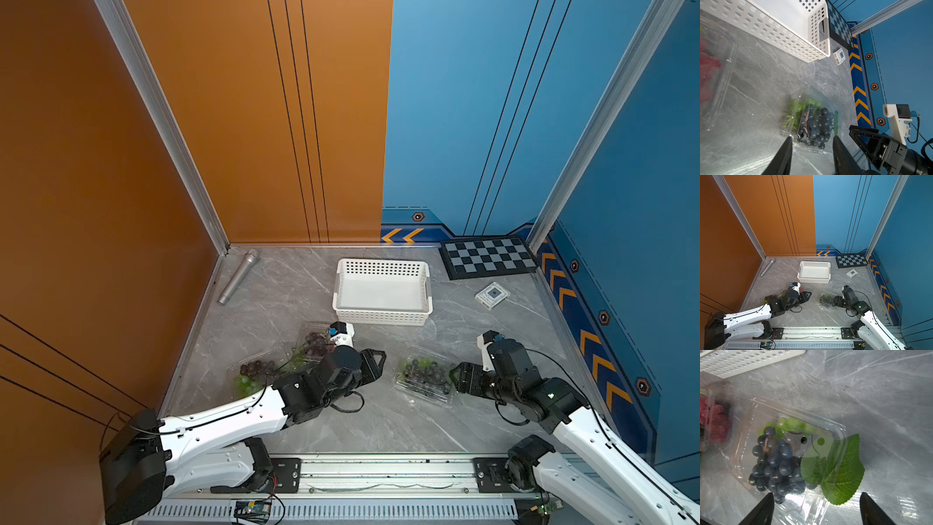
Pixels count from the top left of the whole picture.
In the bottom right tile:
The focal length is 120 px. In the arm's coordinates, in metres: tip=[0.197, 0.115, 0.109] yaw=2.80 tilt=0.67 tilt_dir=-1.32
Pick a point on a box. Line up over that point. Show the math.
Box: pixel (755, 412)
Where the gripper would land: (832, 482)
Error right in the image ≈ -0.207 m
Error up in the image ≈ 0.109 m
Image right, in the arm's axes = (cos(yaw), sin(yaw)) = (cos(2.80), sin(2.80)) = (-0.942, 0.335)
Image up, in the arm's axes = (-sin(yaw), cos(yaw)) = (-0.335, -0.942)
Move = error right * image right + error up * image up = -0.207 * (-0.942, 0.335) + 0.109 * (-0.335, -0.942) = (0.158, -0.172) m
New position = tip + move = (0.197, 0.115) + (0.158, -0.172) = (0.355, -0.057) m
Distance to move = sqrt(0.158^2 + (-0.172)^2) = 0.234 m
Lined up before the move (within 0.02 m)? 0.234 >= 0.02, so no
